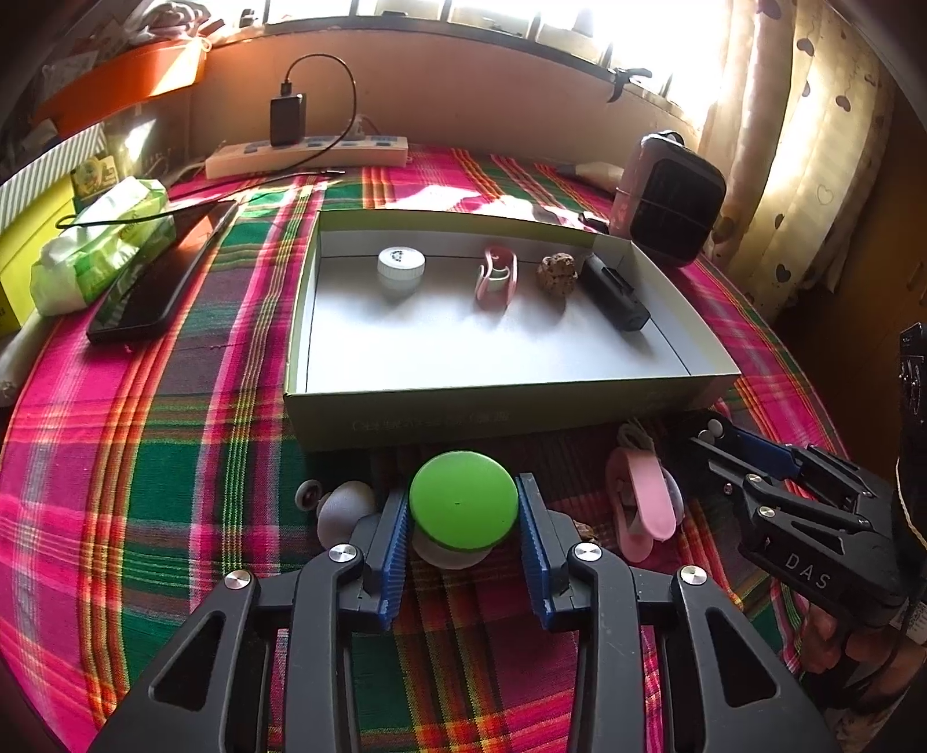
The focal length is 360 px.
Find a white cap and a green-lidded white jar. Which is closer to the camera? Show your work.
White cap: pixel (400, 269), depth ≈ 18.5 cm
Green-lidded white jar: pixel (463, 500), depth ≈ 10.3 cm
Depths: 10.3 < 18.5
Closer to the camera: green-lidded white jar
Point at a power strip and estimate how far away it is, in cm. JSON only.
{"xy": [306, 156], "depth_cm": 31.5}
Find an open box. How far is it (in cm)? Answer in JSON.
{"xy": [510, 412], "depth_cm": 13.6}
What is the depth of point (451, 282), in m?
0.215
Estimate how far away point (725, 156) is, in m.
0.366
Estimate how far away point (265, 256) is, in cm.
20.4
